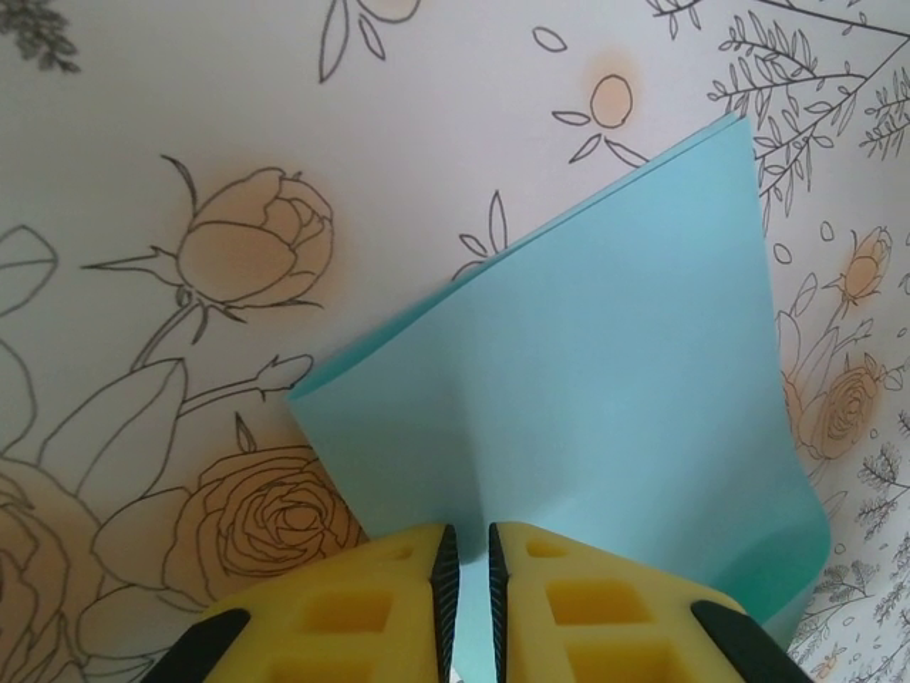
Where does the turquoise paper sheet at pixel column 583, row 390 lie vertically with respect to the gripper's line of approach, according to the wrist camera?
Answer: Up 2.1 centimeters.
Measured only along the gripper's pointing direction, how far away from the fingertips is the turquoise paper sheet at pixel column 583, row 390?
Answer: About 1.6 centimeters.
what's the side-to-side gap from the fingers to the turquoise paper sheet at pixel column 583, row 390
Answer: Right 2.0 centimeters.
